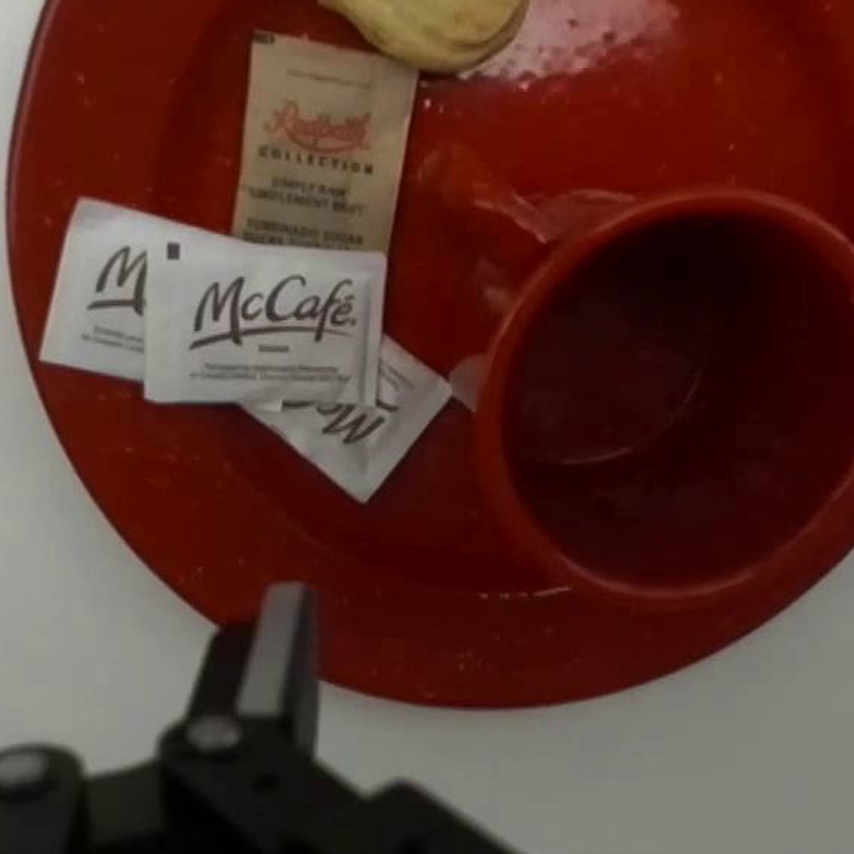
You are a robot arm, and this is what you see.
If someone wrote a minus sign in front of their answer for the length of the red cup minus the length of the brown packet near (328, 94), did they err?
yes
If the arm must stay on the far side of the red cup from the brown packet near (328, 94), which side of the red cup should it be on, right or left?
right
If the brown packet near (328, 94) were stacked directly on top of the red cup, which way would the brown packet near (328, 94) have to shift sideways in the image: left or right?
right
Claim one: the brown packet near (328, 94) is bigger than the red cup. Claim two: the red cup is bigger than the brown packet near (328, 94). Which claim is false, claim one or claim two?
claim one
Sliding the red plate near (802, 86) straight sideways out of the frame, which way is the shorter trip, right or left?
right
